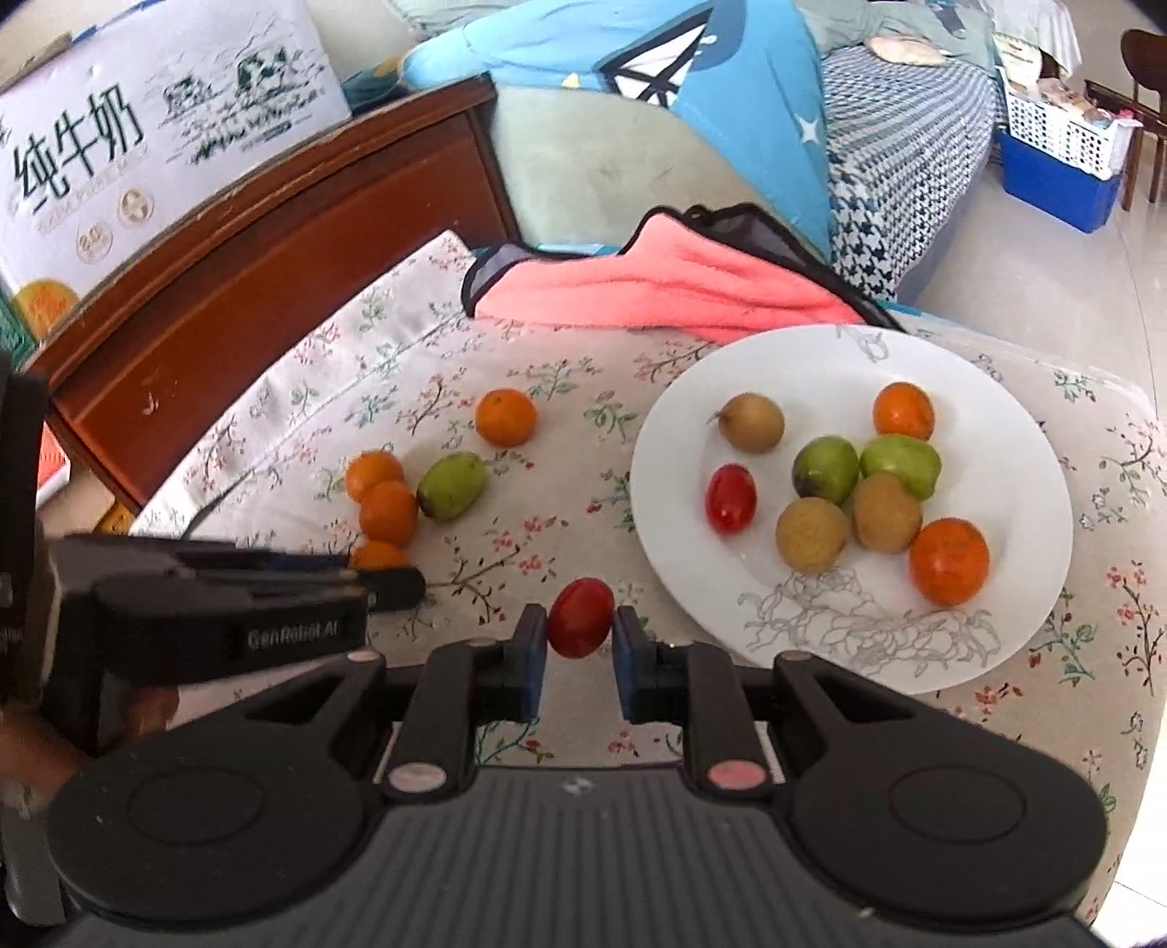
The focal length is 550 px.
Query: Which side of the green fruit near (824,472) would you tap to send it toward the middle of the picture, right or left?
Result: Right.
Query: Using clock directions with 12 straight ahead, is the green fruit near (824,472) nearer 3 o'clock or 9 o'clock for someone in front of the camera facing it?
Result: 9 o'clock.
